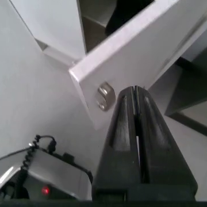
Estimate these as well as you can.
Say the depth of point (34, 12).
[A] 119.4 centimetres
[B] 69.1 centimetres
[B]
Give the depth of point (74, 93) relative to the camera.
[A] 51.0 centimetres
[B] 103.2 centimetres
[B]
For the log: distance between point (181, 63) and point (34, 12)?
[A] 138.3 centimetres
[B] 45.7 centimetres
[C] 79.5 centimetres
[D] 26.3 centimetres
[C]
Which is further into the scene, point (181, 63) or point (50, 32)?
[A] point (50, 32)
[B] point (181, 63)
[B]
Distance of point (43, 141) from the lens?
[A] 214.8 centimetres
[B] 99.7 centimetres
[B]
Is the gap between the camera and point (94, 160) smaller than 50 centimetres?
[A] Yes
[B] No
[B]
How far from the camera would you say point (181, 63) is?
[A] 297.8 centimetres
[B] 177.4 centimetres
[C] 105.7 centimetres
[D] 499.9 centimetres
[C]
